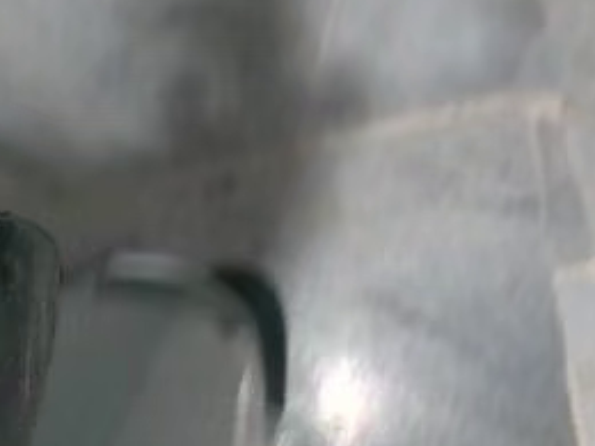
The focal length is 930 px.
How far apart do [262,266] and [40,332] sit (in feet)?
1.732

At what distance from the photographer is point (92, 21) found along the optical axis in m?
0.629

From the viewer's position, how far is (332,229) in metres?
0.623

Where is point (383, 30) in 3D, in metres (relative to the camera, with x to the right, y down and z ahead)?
(0.058, -0.130, 0.629)

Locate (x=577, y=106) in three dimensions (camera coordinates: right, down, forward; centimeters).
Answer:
(18.8, -7.9, 62.7)

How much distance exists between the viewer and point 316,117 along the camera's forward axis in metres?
0.626

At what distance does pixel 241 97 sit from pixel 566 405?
11.67 inches

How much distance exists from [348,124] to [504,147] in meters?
0.105

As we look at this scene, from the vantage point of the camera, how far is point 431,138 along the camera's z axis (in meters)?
0.626

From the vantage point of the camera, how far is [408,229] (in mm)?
623

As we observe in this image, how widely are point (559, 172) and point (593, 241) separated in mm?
51

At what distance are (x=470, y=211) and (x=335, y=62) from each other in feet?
0.441

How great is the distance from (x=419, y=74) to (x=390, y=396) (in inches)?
8.49

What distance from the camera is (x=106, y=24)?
62.9 cm

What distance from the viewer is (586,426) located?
61.9 centimetres

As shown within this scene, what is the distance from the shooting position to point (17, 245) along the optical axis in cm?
9.1

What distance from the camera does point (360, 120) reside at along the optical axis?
62.6 centimetres

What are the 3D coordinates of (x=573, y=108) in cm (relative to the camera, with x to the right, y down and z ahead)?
(18.4, -7.7, 62.7)
